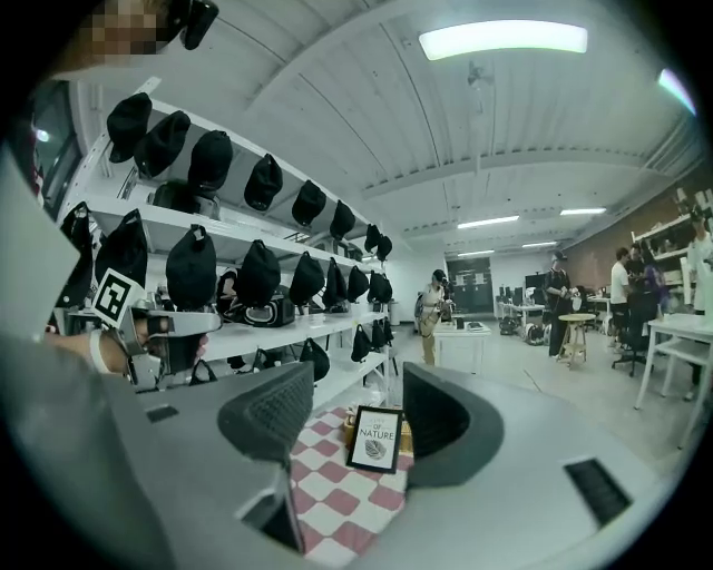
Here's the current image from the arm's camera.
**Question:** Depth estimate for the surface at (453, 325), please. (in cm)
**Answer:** about 182.4 cm

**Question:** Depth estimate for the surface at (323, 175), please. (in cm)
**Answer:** about 210.4 cm

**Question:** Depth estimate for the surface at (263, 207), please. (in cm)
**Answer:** about 60.8 cm

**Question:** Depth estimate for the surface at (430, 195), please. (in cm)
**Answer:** about 255.2 cm

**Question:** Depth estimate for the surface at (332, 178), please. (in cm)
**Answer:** about 218.9 cm

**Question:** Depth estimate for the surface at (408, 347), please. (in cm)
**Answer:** about 349.0 cm

